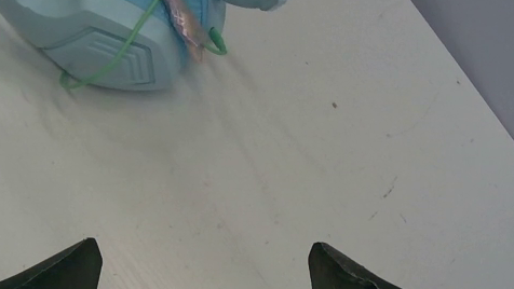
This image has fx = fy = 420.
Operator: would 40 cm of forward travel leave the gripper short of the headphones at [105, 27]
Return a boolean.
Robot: false
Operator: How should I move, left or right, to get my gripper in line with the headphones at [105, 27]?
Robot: left
